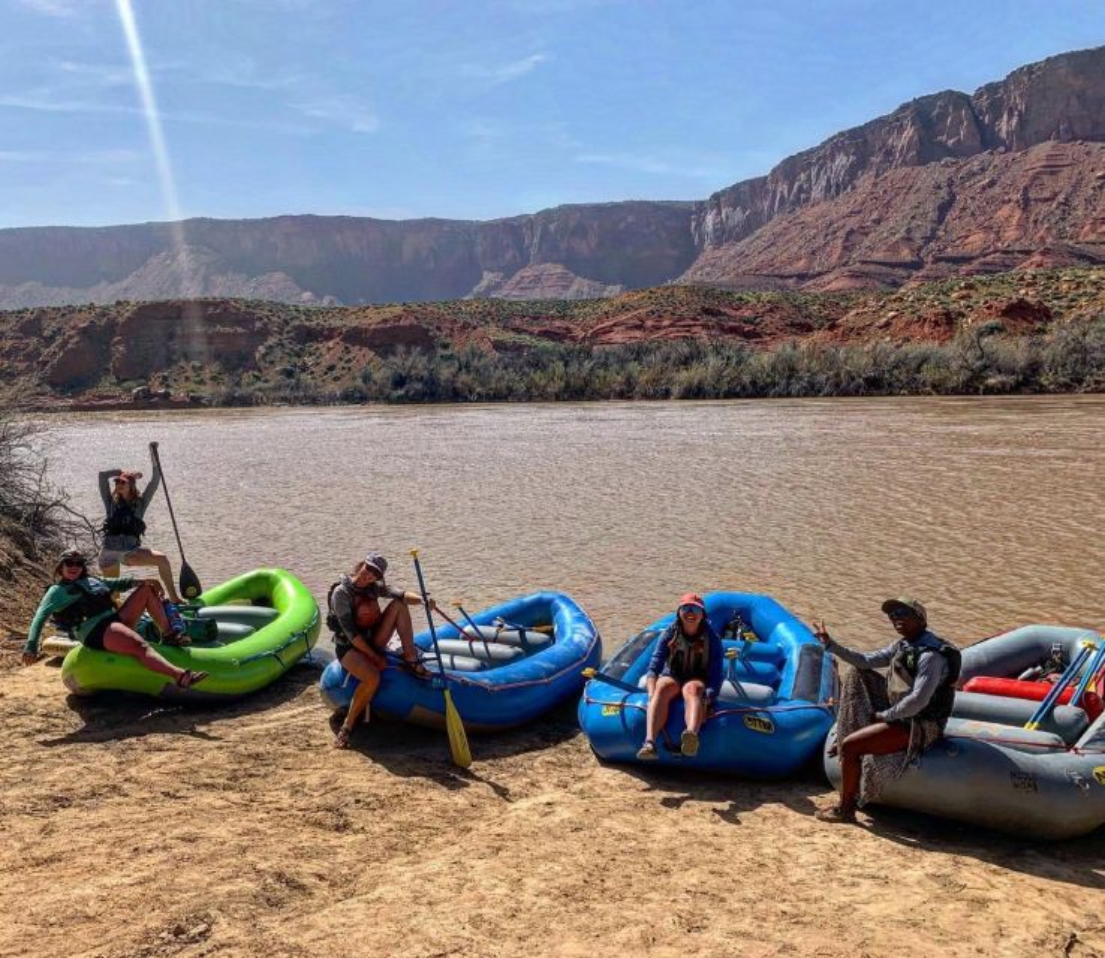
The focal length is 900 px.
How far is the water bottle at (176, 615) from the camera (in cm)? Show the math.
Endpoints: (167, 599), (179, 636)
Physical span ≈ 29.0 cm
Apparent span = √((179 - 167)² + (636 - 599)²) = 39 px
Distance from the camera = focal length × physical span / apparent span = 900 × 29.0 / 39 = 669.2 cm
